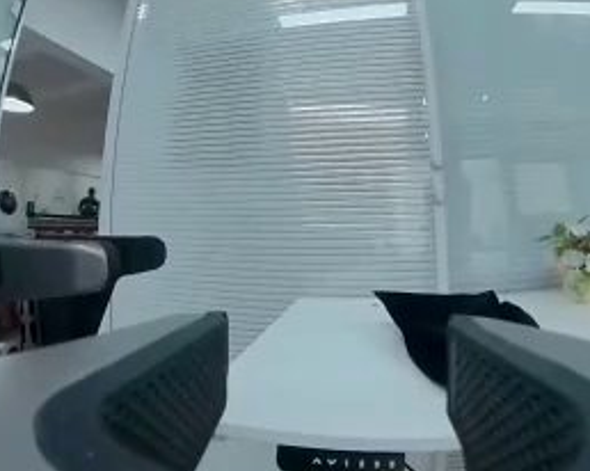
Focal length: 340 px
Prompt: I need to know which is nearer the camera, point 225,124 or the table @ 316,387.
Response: the table @ 316,387

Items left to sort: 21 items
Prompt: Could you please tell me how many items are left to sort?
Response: There are 21 items left to sort.

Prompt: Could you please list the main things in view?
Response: Gripper jaws, white table, black cloth, blinds, glass panels, flowers

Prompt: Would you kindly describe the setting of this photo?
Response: It is an indoor space that looks like an office, with glass partitions and horizontal blinds.

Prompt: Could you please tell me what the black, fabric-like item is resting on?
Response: The black, fabric-like item is resting on a white table.

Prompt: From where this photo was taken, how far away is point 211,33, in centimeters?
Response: 108.8 cm

